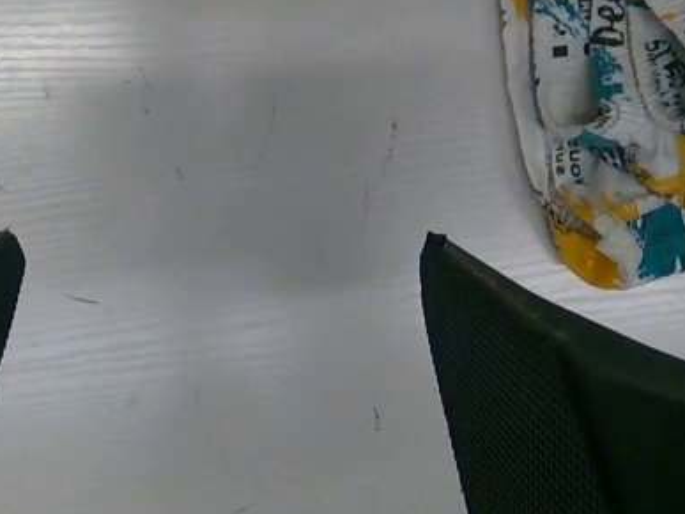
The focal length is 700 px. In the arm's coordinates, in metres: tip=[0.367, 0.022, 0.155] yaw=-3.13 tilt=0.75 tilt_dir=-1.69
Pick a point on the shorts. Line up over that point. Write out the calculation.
Shorts: at (643, 22)
Spot straight below the gripper: (189, 161)
Gap right in the picture: about 0.188 m
Gap up in the picture: about 0.060 m
Picture right, in the arm's axes = (cos(yaw), sin(yaw)) = (cos(-3.13), sin(-3.13)) = (-1.000, -0.012)
Picture up, in the arm's axes = (-sin(yaw), cos(yaw)) = (0.012, -1.000)
Move = gap right * picture right + gap up * picture up = 0.188 * (-1.000, -0.012) + 0.060 * (0.012, -1.000) = (-0.187, -0.062) m
Goal = tip + move = (0.367, 0.022) + (-0.187, -0.062) = (0.180, -0.040) m
Length of the move = sqrt((-0.187)^2 + (-0.062)^2) = 0.197 m
Lined up to begin with (within 0.02 m)? 0.197 >= 0.02, so no
